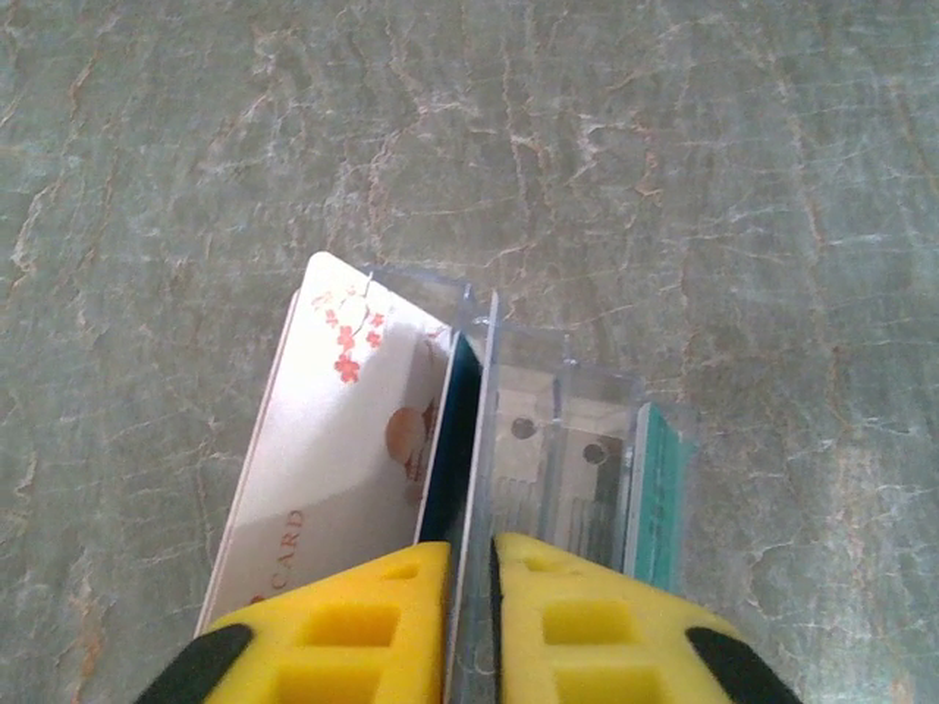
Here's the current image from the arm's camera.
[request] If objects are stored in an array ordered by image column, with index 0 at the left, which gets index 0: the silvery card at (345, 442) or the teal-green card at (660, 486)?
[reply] the silvery card
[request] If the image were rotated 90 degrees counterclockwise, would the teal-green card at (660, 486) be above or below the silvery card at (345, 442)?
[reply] above
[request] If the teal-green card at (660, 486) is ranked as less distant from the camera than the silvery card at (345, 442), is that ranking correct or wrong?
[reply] wrong
